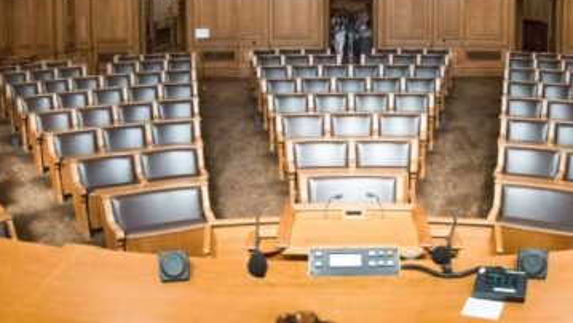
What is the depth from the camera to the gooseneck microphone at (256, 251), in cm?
217.2
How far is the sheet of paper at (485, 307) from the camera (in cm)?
194.9
